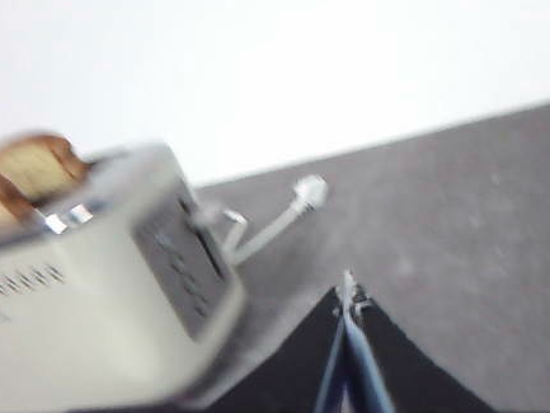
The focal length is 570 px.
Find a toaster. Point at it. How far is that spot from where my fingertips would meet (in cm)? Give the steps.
Where the fingertips would meet: at (346, 301), depth: about 13.4 cm
Toaster: at (98, 304), depth: about 41.3 cm
Ahead = object depth - fingertip depth = 41.3 - 13.4 = 27.9 cm
Right of the fingertips: about -17.8 cm
Down from the fingertips: about 5.5 cm
Distance = sqrt(ahead^2 + right^2 + down^2) = sqrt(27.9^2 + (-17.8)^2 + 5.5^2) = 33.5 cm
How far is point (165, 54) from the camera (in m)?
0.86
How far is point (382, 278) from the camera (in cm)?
52.5
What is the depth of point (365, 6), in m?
0.76
